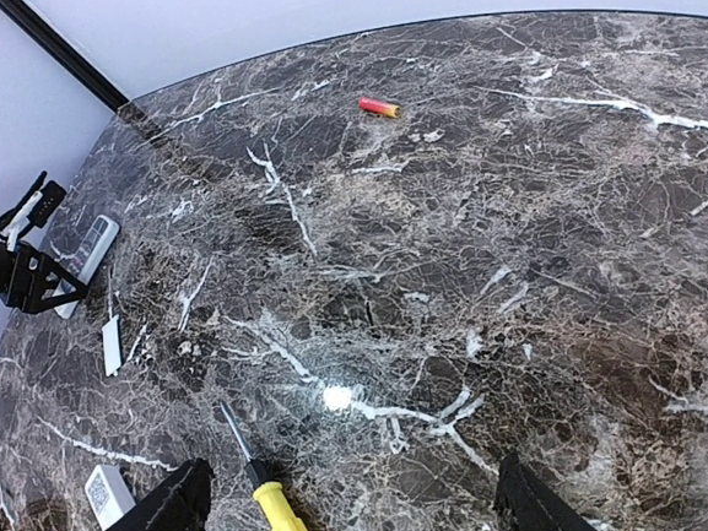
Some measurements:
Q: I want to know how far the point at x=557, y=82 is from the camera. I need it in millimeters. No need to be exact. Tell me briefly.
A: Looks like 281 mm.
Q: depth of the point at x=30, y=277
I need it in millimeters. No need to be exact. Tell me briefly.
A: 354 mm or so.
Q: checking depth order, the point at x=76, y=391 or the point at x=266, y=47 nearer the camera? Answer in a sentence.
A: The point at x=76, y=391 is the nearer one.
